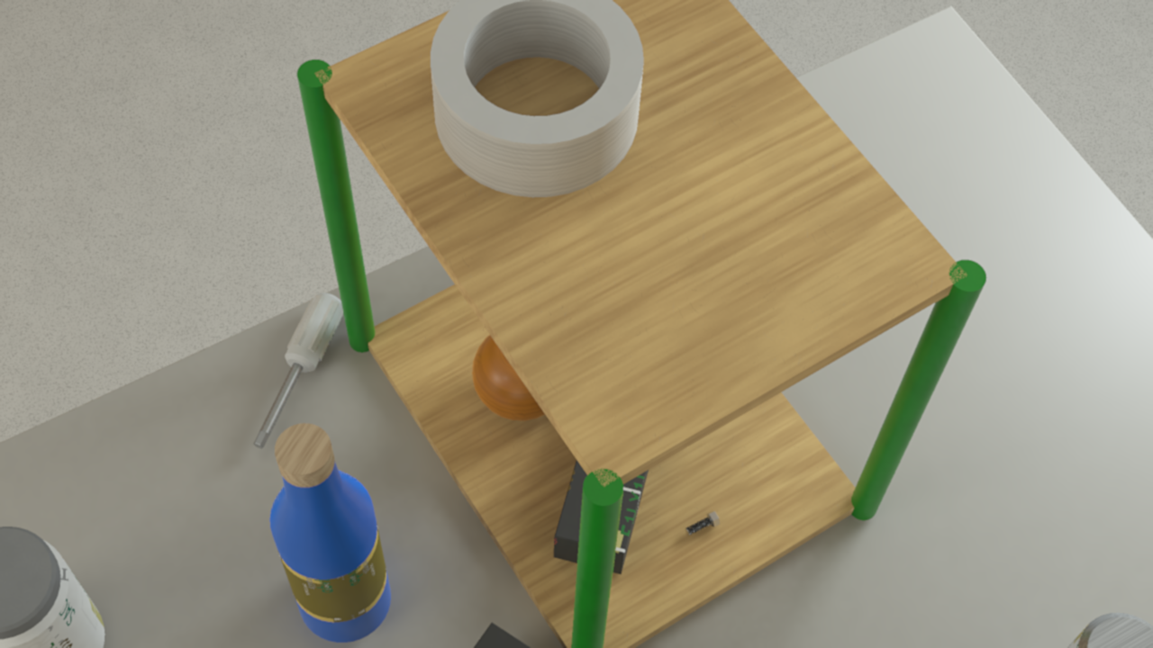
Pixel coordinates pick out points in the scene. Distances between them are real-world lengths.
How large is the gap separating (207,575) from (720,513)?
0.340 m

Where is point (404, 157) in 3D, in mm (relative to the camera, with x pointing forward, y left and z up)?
(876, 92, 88)

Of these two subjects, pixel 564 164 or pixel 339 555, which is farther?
pixel 339 555

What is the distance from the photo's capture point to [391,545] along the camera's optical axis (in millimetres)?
1093

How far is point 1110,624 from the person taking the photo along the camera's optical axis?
0.939 meters

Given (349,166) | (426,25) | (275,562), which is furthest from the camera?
(349,166)

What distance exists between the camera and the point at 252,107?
2.425 m

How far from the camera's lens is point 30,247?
2.297m

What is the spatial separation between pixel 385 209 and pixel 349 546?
4.731 feet

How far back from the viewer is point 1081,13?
2555mm

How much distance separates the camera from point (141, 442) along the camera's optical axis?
44.29 inches

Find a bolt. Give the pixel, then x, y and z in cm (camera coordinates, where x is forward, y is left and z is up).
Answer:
(703, 523), at (108.7, -8.4, -13.2)

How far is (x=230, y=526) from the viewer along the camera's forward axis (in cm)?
109.7

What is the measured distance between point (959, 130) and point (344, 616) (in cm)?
60.6

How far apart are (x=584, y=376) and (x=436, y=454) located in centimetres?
33.3

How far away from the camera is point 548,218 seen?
2.821 ft

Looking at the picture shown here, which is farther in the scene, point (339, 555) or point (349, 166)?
point (349, 166)

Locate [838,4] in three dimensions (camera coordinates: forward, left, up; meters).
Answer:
(2.551, -0.405, 0.496)
